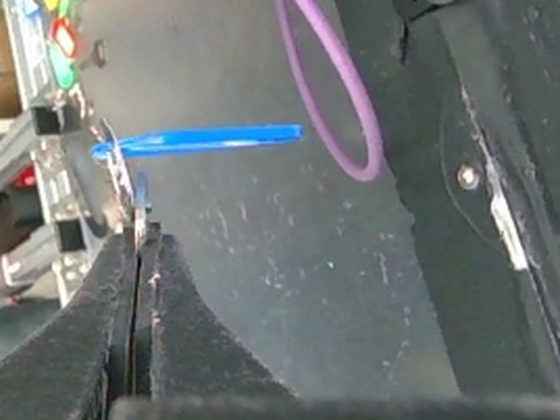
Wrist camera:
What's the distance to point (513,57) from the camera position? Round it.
About 39 cm
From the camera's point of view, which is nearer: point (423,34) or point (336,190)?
Point (423,34)
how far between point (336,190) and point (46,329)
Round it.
About 40 cm
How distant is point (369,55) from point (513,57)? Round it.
About 9 cm
